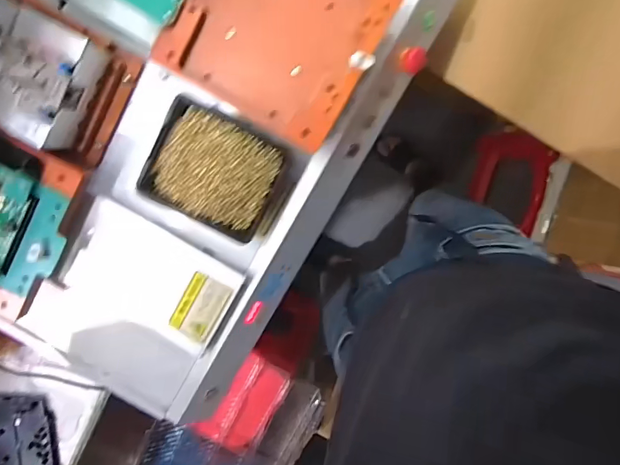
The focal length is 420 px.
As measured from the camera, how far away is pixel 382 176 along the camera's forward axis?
1.57 meters

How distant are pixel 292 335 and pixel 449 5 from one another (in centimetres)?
94.1

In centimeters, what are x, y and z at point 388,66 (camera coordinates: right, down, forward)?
(9.1, -19.5, 49.4)

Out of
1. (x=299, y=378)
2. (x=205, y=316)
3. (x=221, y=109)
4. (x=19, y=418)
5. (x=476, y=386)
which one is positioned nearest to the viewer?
(x=476, y=386)

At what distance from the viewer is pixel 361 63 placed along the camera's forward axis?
15.98 inches

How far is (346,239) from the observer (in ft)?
5.19

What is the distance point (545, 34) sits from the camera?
0.56 metres

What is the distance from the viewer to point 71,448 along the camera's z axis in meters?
0.73

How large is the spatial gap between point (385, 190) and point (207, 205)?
1.20 meters

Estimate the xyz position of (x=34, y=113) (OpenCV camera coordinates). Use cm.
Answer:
(-28.4, -12.3, 41.4)

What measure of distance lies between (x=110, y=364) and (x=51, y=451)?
224 millimetres

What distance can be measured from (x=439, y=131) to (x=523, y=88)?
0.77 meters

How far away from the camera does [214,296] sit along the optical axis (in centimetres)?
49.8

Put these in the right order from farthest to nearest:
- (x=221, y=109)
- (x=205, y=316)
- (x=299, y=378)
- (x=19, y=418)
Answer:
(x=299, y=378), (x=19, y=418), (x=205, y=316), (x=221, y=109)

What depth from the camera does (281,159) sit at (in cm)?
46.9

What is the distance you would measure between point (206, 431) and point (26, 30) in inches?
37.22

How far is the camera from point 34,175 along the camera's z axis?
1.433ft

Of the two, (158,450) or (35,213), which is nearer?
(35,213)

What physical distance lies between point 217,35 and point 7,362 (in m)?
0.66

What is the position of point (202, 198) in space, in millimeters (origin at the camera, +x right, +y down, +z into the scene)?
(-118, -37, 453)

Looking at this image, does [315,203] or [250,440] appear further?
[250,440]

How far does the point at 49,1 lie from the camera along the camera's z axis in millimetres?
467

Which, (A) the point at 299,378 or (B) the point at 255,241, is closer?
(B) the point at 255,241
